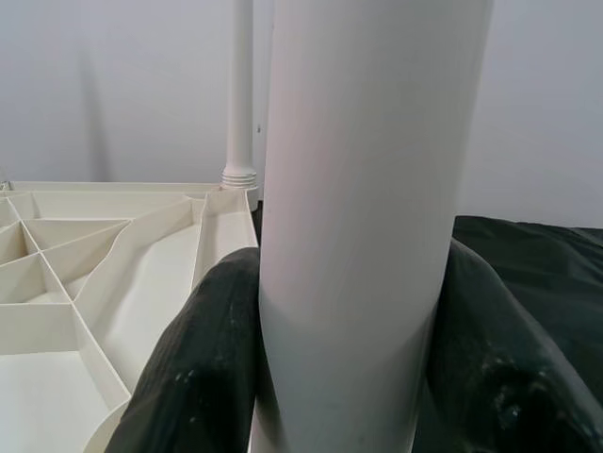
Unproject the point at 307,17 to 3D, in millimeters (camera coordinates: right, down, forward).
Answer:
(1, -30, 56)

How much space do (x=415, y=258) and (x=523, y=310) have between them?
0.020 metres

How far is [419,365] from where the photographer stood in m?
0.069

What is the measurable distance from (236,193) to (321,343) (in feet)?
1.428

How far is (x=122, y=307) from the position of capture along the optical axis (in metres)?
0.253

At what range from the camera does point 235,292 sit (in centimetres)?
6.7

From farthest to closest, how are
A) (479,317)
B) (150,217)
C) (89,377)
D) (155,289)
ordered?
(150,217) → (155,289) → (89,377) → (479,317)

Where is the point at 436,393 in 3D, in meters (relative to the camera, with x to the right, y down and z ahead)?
(0.024, 0.030, 0.067)

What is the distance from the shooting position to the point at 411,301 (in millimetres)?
62

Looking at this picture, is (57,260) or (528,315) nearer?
(528,315)

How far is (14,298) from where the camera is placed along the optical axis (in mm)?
249

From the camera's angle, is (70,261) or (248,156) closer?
(70,261)

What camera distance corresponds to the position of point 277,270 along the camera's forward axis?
0.210 feet

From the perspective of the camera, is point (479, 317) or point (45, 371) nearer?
point (479, 317)

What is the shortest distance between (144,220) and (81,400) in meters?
0.242

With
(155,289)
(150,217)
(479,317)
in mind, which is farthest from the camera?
(150,217)

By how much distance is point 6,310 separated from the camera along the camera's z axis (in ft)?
0.666

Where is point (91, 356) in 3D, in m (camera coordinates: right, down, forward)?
(-0.109, 0.070, 0.196)

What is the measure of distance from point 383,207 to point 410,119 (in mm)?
13

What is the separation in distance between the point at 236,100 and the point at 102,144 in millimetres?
269

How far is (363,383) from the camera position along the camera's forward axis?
0.065 m

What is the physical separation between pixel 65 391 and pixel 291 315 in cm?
17.1

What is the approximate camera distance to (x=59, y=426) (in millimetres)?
158
